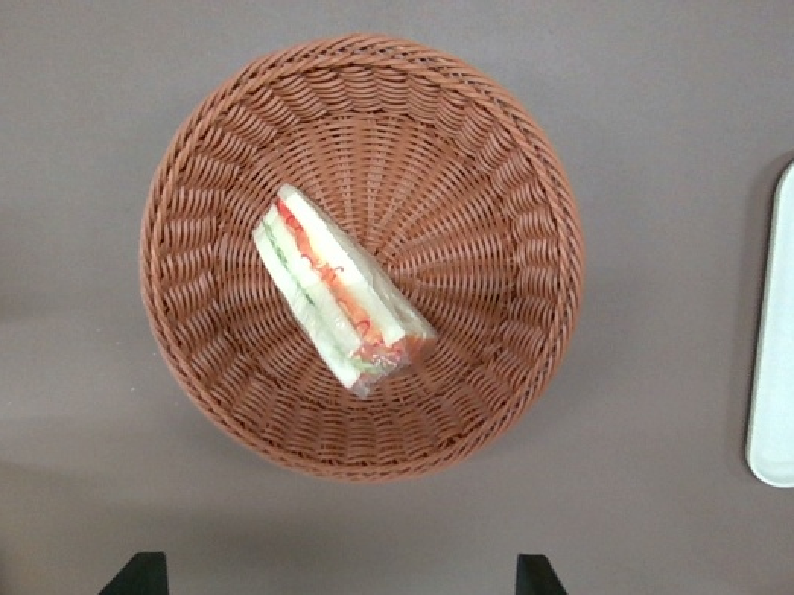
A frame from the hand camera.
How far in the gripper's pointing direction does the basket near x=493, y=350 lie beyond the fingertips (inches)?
11.1 inches

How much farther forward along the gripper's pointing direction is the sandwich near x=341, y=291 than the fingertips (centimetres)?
19.5 centimetres

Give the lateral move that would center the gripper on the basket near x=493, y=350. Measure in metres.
0.090 metres to the right

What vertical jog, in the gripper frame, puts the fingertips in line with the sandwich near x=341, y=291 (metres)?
0.069 metres up

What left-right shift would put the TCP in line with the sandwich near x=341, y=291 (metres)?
0.015 metres to the left

